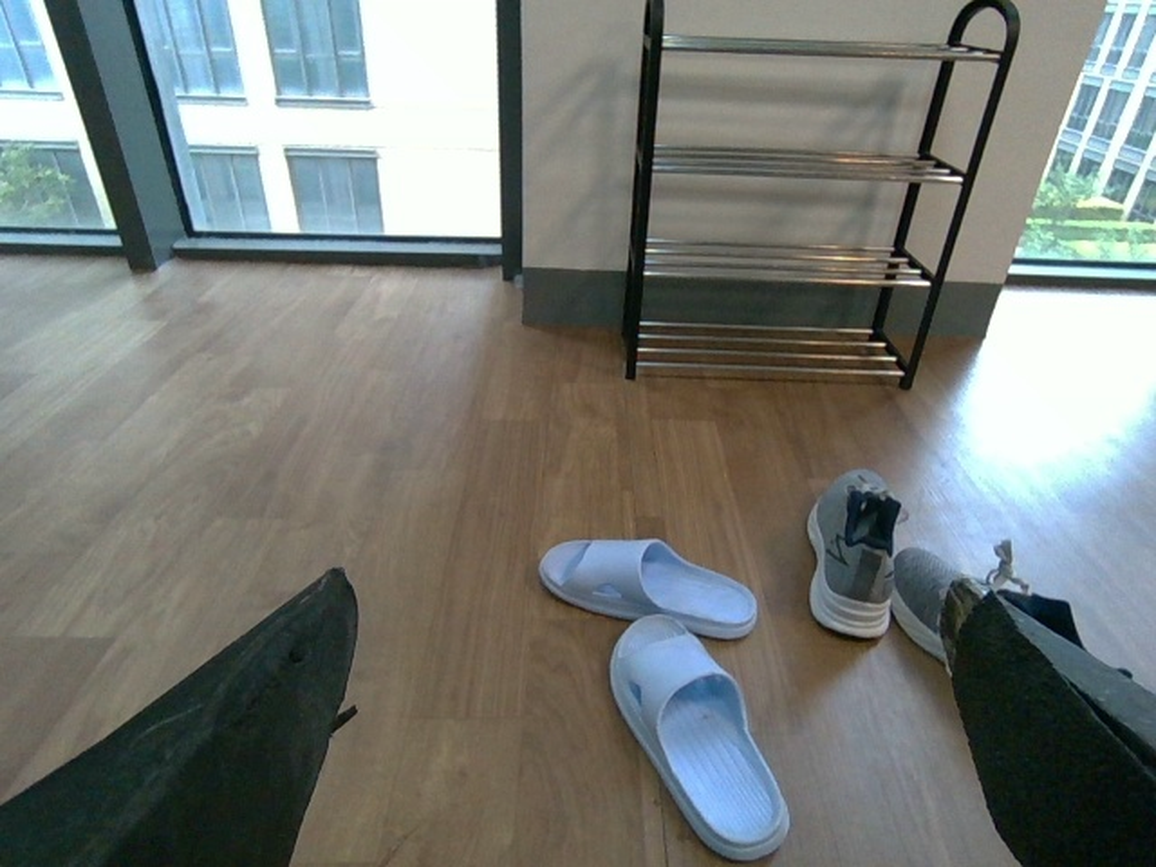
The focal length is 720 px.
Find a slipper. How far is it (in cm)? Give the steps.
Position in the image: (683, 708)
Endpoints: (655, 766), (745, 711)
Span in pixels = √((745 − 655)² + (766 − 711)²) = 105 px
Physical span ≈ 9.5 cm
Distance from the camera = focal length × physical span / span in pixels = 720 × 9.5 / 105 = 65.1 cm
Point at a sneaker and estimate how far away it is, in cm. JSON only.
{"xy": [853, 519], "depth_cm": 77.1}
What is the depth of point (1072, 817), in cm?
7.6
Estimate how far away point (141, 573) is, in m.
0.82
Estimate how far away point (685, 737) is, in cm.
63.6
